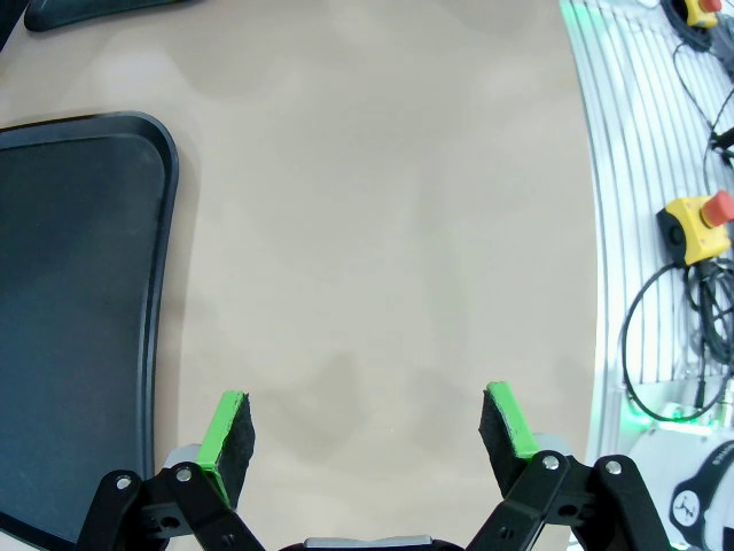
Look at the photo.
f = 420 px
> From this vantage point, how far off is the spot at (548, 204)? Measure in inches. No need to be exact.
11 inches.
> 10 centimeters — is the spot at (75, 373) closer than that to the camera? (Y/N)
N.
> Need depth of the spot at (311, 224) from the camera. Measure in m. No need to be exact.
0.27 meters.
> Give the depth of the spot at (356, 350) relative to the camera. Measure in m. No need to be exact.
0.26 meters.
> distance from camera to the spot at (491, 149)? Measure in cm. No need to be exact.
29 centimeters.
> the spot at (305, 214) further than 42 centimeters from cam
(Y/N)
N.
